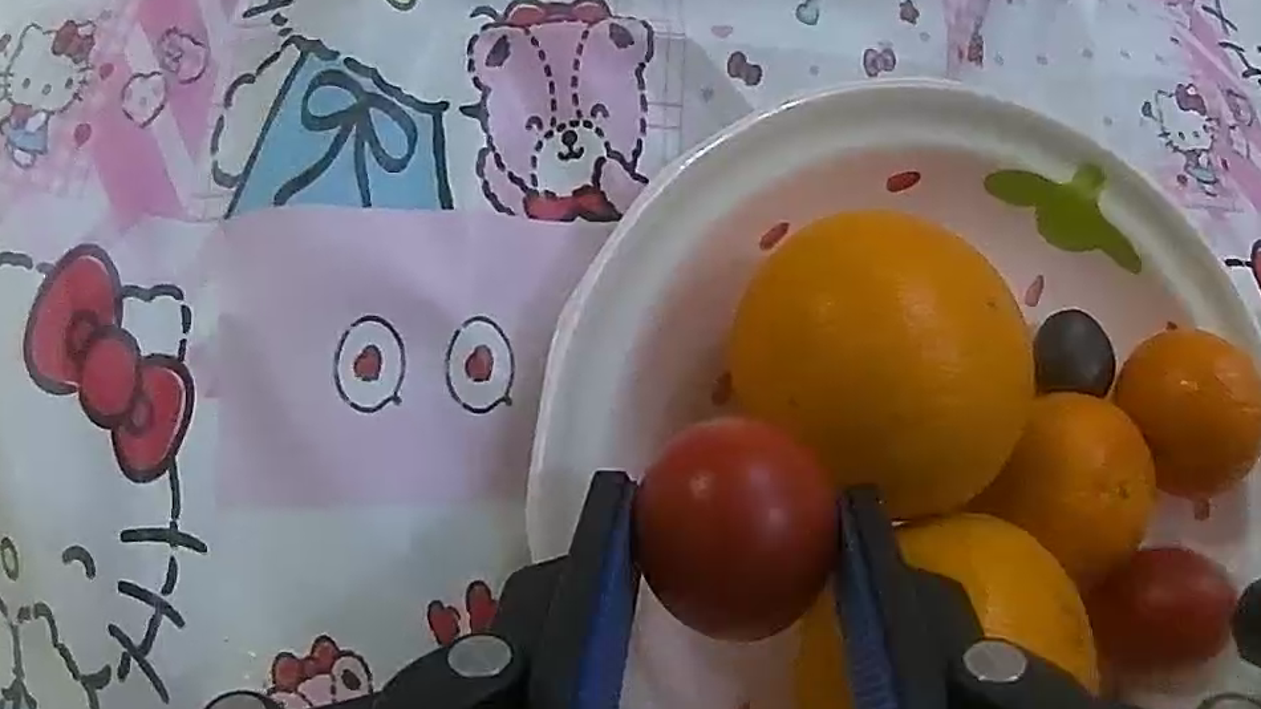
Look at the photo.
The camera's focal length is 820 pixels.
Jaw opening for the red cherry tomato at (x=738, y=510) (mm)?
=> 29 mm
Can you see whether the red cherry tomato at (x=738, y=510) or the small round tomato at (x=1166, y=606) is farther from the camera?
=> The small round tomato
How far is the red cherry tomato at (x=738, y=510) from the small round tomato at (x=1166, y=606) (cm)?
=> 12.1 cm
